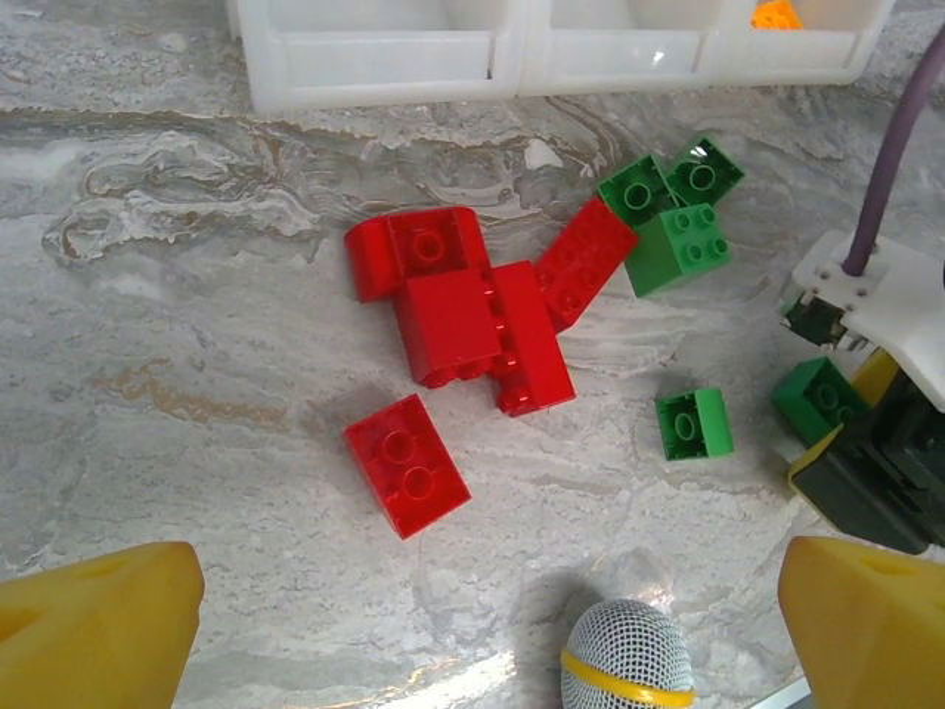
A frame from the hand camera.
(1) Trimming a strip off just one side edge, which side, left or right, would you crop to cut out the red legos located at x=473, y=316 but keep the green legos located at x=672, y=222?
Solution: left
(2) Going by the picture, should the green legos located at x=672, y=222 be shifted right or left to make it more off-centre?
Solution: right
